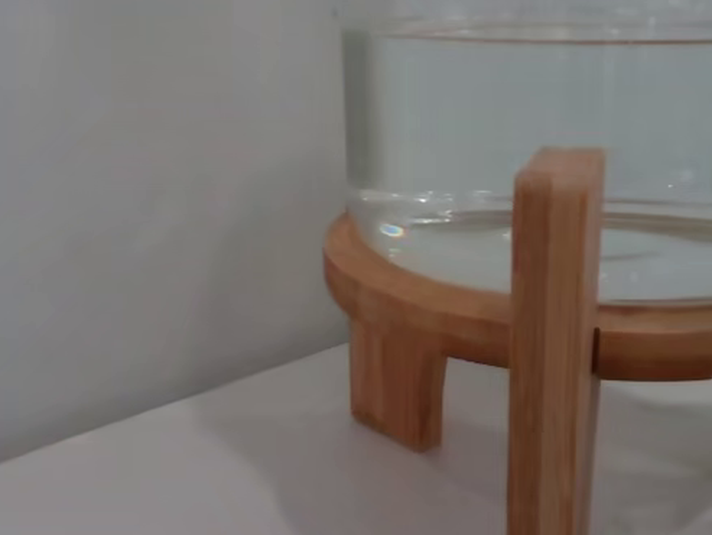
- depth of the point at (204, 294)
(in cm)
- About 40.2 centimetres from the camera.
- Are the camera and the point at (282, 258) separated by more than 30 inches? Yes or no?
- no
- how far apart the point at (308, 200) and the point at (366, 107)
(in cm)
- They're about 18.1 centimetres apart.
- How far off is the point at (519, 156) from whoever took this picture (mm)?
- Close to 228 millimetres.
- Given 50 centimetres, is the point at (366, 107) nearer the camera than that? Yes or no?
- yes
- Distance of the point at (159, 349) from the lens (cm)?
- Estimated at 39.5 centimetres.
